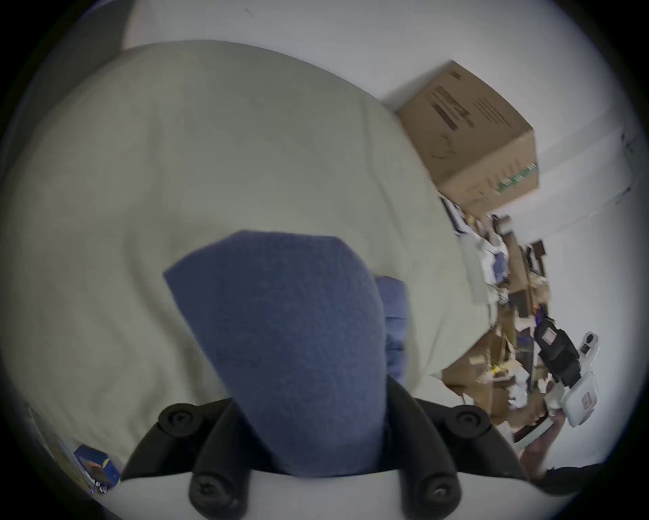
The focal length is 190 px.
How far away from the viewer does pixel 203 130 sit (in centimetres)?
21.5

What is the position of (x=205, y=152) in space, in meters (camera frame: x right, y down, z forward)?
(-0.168, -0.153, 0.209)

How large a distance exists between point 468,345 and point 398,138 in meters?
0.789

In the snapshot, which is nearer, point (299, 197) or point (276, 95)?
point (299, 197)

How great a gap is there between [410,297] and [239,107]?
0.493m

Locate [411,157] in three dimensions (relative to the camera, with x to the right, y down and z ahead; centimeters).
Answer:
(33.0, -39.4, 61.6)

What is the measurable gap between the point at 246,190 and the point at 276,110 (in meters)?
0.235

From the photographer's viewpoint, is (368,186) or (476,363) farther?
(476,363)

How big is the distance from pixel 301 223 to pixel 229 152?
0.154 m

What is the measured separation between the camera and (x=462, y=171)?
1.807 ft

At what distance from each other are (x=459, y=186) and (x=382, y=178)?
477 millimetres

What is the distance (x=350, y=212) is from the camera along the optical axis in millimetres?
315

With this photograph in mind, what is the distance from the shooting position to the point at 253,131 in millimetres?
263

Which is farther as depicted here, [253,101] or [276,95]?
[276,95]

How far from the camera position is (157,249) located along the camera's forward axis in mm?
151

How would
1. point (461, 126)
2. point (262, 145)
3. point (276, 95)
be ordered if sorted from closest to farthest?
point (262, 145)
point (276, 95)
point (461, 126)

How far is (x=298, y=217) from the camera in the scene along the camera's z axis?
257 millimetres

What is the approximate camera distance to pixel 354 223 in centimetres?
31.1

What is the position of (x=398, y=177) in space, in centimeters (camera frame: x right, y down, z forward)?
(20.4, -23.0, 47.3)

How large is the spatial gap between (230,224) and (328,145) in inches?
10.61

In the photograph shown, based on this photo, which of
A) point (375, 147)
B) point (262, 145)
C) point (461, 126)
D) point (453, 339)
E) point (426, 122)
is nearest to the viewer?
point (262, 145)

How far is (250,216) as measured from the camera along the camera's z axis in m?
0.220

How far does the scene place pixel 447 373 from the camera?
106.4cm
